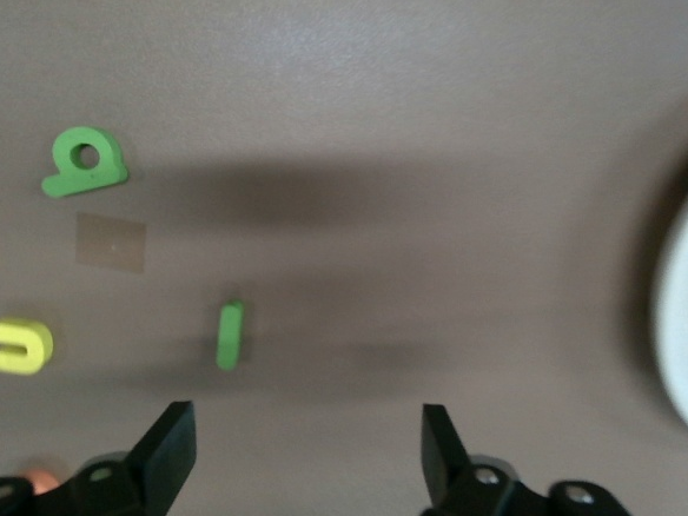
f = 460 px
* **viewer distance to pixel <72, 257> (centimetres):** 20.1
* **farther object (pixel <160, 500> | pixel <538, 216>):** pixel <538, 216>
* **farther of pixel <573, 495> and pixel <86, 363>:** pixel <86, 363>
* **the beige plate @ <687, 324> vs pixel <503, 7> farther:** beige plate @ <687, 324>
* **pixel <283, 185> z distance from camera (centimetres):** 19.6
* **dist pixel <86, 363> to the beige plate @ <687, 324> (centimetres):** 28.4
